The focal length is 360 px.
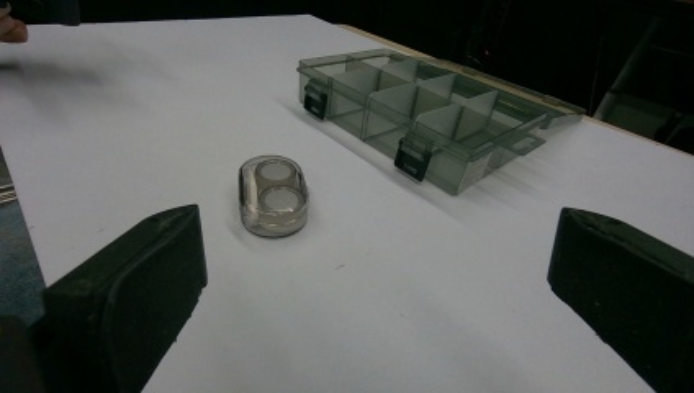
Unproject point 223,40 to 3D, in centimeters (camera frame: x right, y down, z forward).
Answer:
(-17.5, -22.2, 50.5)

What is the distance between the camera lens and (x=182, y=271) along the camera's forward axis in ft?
0.24

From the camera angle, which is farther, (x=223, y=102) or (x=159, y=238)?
(x=223, y=102)

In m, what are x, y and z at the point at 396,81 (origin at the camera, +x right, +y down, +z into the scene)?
(0.048, -0.110, 0.340)

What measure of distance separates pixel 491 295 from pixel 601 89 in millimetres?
1547

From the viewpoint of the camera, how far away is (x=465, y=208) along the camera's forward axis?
0.25 metres

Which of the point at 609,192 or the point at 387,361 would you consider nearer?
the point at 387,361

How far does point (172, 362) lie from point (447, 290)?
0.14 m

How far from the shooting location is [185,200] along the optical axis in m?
0.23

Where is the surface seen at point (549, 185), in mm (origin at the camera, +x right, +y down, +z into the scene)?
(167, -8, 291)

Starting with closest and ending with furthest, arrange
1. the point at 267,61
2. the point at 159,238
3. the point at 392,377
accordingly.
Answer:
the point at 159,238 < the point at 392,377 < the point at 267,61

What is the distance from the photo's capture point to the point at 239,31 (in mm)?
550

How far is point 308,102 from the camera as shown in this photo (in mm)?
334

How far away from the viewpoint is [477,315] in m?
0.18

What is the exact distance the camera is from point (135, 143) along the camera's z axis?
0.884ft

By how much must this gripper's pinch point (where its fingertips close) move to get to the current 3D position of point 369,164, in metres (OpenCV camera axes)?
(0.009, -0.032, 0.173)

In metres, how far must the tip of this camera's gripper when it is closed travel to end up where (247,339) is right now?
0.09

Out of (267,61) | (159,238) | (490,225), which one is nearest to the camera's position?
(159,238)

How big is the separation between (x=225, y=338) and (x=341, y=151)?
0.585ft

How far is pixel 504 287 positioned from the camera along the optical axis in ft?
0.65

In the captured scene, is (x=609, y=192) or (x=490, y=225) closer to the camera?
(x=490, y=225)

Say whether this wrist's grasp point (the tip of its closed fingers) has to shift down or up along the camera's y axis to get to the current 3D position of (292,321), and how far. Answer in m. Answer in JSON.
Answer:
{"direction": "down", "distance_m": 0.052}

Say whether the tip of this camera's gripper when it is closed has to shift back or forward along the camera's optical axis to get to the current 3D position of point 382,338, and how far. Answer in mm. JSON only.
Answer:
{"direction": "forward", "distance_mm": 52}

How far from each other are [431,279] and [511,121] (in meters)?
0.21

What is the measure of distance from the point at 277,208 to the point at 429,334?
0.337ft

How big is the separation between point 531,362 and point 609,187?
211mm

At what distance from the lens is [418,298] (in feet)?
0.61
